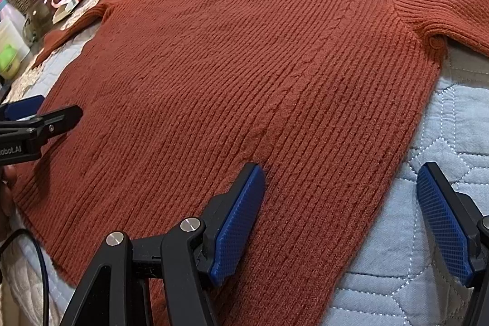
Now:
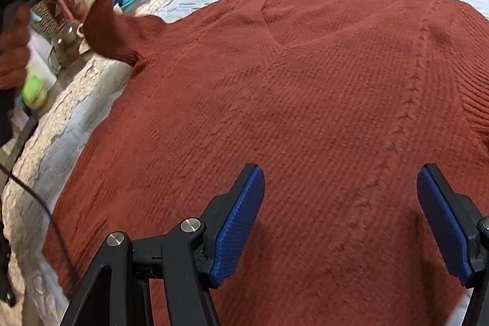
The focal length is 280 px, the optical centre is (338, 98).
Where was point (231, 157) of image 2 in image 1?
[186, 57]
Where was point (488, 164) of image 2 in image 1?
[419, 48]
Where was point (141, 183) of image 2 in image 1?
[103, 93]
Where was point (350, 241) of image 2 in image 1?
[285, 104]
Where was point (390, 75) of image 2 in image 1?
out of view
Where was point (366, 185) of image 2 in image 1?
[303, 62]
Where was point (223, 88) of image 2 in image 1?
[185, 15]
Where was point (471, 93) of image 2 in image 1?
[403, 0]
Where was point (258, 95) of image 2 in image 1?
[215, 15]
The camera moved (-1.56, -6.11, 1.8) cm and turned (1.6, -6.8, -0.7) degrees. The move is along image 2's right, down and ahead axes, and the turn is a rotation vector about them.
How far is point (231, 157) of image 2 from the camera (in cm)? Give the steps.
Same point in image 1: (186, 57)
Lens distortion: too large to triangulate
Estimated depth ~ 16.4 cm
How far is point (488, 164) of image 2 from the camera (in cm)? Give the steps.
Same point in image 1: (419, 48)
Lens distortion: too large to triangulate
Estimated depth ~ 13.6 cm
